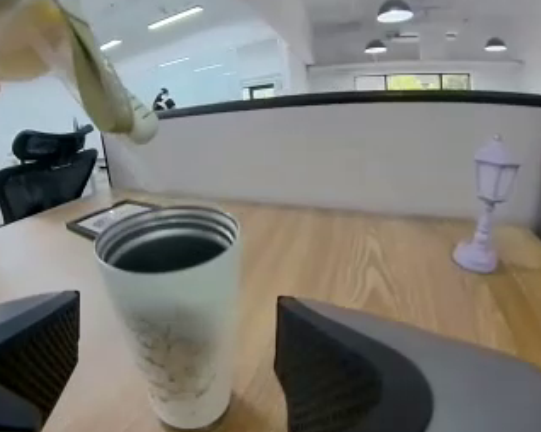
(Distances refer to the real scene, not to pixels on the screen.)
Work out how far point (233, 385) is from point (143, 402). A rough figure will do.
That's roughly 0.09 m.
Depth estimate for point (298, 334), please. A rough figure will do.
It's 0.08 m away.
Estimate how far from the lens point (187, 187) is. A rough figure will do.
Point (187, 187) sits about 0.75 m away.
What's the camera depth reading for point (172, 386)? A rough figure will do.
Around 0.14 m.
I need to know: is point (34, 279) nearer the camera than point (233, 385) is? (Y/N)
N
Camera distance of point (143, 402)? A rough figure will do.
That's 0.20 m.
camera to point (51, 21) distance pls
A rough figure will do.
Maybe 0.07 m.
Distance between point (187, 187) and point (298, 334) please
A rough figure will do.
The distance is about 0.72 m.
